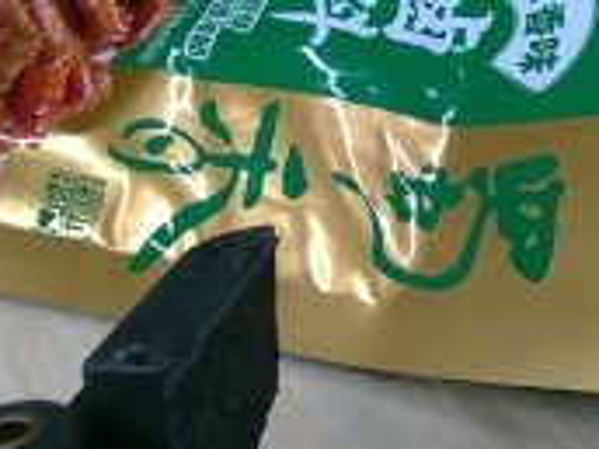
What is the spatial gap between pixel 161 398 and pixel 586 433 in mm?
93

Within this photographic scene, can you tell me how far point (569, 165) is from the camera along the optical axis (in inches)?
5.93

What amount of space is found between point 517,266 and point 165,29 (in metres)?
0.104

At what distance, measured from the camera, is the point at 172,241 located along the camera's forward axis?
6.55 inches

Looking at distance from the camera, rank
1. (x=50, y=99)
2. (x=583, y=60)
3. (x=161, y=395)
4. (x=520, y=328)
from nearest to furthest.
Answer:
(x=161, y=395) < (x=520, y=328) < (x=583, y=60) < (x=50, y=99)

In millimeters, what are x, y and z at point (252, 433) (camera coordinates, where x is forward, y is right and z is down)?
(87, -5, 23)

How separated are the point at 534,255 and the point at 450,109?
0.134ft

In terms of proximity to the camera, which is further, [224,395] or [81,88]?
[81,88]

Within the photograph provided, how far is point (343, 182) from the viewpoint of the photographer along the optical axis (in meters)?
0.162

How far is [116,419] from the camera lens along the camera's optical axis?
7.0cm

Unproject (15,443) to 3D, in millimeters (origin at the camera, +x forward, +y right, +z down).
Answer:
(67, -23, 18)

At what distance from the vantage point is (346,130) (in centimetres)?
16.6

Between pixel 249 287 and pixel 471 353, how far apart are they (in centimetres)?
6.9

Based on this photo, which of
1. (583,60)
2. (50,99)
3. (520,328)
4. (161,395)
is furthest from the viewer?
(50,99)

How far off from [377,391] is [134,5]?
11.8 centimetres

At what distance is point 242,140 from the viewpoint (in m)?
0.171

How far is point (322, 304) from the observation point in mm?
154

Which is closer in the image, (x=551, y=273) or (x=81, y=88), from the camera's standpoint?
(x=551, y=273)

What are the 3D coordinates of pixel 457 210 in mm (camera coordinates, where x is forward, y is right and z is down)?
(155, 33, -3)

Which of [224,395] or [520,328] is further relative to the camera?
[520,328]

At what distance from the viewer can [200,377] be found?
7.4 cm

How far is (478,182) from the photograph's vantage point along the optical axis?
0.156 metres

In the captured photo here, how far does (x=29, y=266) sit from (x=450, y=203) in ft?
0.294
